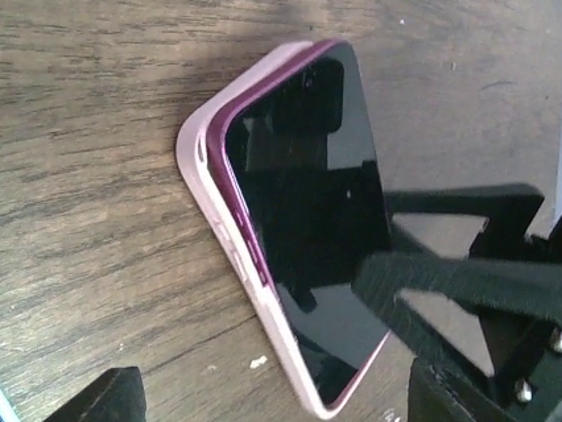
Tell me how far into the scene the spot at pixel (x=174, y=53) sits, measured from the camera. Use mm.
approx. 157 mm
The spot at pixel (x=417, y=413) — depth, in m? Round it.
approx. 0.09 m
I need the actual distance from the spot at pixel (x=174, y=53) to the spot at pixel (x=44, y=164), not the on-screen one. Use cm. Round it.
approx. 5 cm
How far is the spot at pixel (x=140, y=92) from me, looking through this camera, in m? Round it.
approx. 0.15 m
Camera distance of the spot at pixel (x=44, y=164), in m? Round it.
approx. 0.13 m
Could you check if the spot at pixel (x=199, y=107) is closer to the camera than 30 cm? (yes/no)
yes
